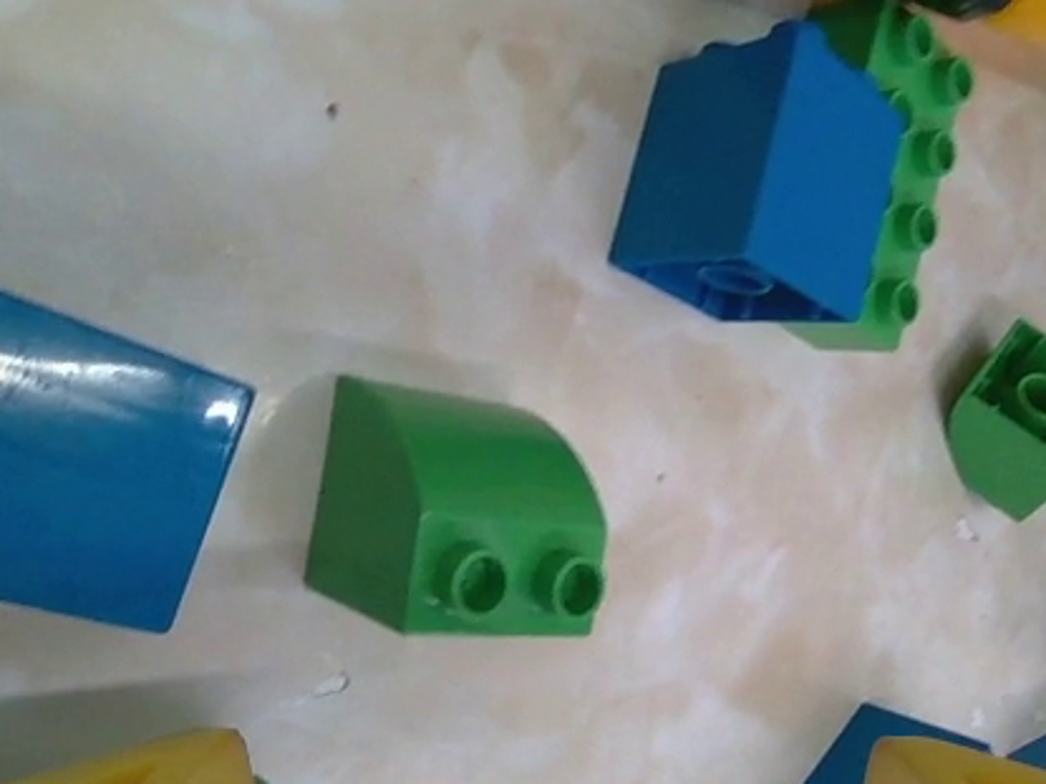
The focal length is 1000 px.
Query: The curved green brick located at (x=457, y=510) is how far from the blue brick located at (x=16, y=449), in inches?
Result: 2.0 inches
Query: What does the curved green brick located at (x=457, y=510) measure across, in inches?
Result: 1.6 inches
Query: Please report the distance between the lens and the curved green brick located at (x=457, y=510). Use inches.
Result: 4.9 inches
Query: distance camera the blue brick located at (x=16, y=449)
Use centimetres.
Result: 10.6 centimetres
